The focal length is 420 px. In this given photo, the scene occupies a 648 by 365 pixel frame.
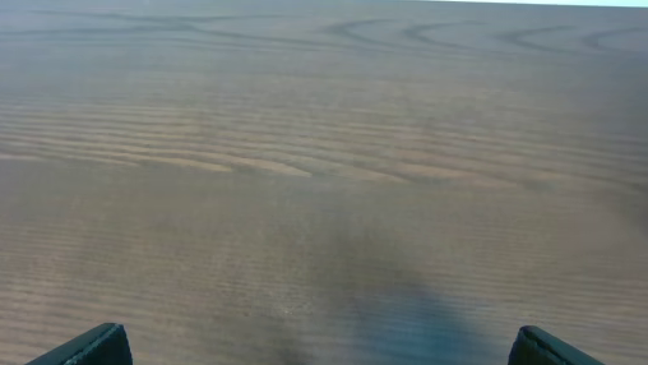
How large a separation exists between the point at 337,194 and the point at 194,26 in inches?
12.96

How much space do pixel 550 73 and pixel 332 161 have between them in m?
0.262

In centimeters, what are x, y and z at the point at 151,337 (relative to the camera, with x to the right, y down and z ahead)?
(-9.7, 8.7, 22.6)

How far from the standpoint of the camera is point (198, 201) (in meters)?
0.300

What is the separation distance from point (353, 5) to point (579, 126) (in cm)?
31.5

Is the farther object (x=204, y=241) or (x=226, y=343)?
(x=204, y=241)

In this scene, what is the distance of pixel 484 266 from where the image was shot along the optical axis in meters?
0.262

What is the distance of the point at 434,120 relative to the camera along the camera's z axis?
0.370 m

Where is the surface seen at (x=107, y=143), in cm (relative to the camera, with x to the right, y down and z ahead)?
(-18.3, -3.3, 34.7)

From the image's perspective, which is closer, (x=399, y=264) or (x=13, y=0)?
(x=399, y=264)

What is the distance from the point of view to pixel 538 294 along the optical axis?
247 millimetres

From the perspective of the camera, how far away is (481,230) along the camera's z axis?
282 millimetres

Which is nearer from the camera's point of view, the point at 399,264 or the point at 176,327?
the point at 176,327

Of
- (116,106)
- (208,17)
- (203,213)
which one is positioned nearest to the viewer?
(203,213)

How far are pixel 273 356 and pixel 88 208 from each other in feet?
0.586

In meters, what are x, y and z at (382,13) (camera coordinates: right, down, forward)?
(0.072, -0.212, 0.529)

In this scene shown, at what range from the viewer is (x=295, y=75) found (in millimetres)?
423

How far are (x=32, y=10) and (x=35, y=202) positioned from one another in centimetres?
38.4

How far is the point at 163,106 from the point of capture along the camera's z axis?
0.386 m

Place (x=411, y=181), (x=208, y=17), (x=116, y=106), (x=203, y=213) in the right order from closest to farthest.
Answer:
(x=203, y=213) → (x=411, y=181) → (x=116, y=106) → (x=208, y=17)

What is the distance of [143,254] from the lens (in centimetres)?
26.7

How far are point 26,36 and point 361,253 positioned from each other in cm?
49.2

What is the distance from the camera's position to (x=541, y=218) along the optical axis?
0.290m
